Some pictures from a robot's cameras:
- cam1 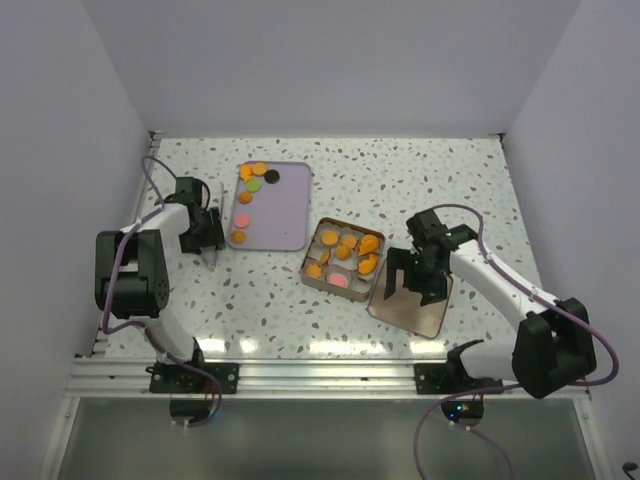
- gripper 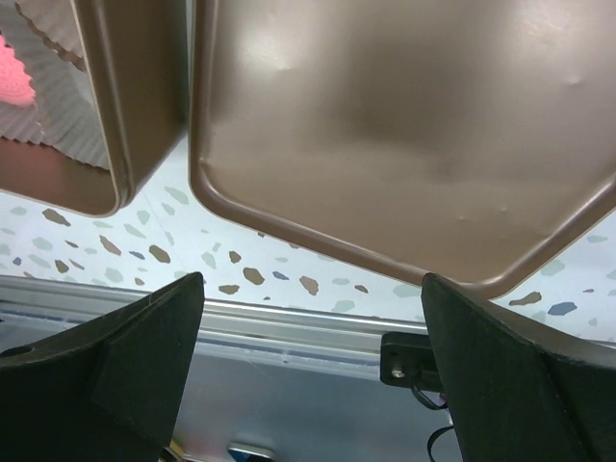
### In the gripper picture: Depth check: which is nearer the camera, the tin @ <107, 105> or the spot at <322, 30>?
The tin @ <107, 105>

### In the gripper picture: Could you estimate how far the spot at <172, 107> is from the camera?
Approximately 167 mm

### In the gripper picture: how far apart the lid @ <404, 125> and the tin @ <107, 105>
Approximately 115 mm

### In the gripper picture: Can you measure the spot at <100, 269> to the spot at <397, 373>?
Approximately 255 mm

